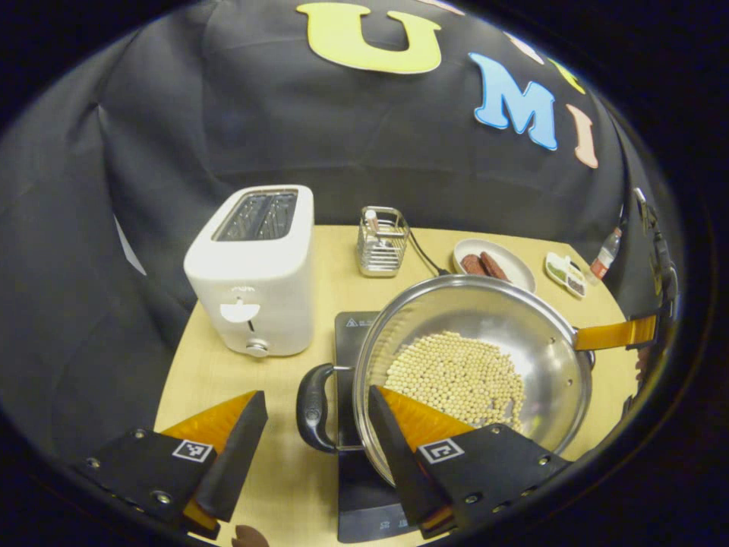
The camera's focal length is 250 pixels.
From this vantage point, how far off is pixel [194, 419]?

about 78 mm

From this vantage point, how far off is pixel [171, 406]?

about 184 mm

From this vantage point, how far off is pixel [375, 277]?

about 447 mm

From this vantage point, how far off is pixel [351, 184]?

about 518 mm

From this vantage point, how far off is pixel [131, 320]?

about 349 mm

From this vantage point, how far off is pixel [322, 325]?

about 341 mm

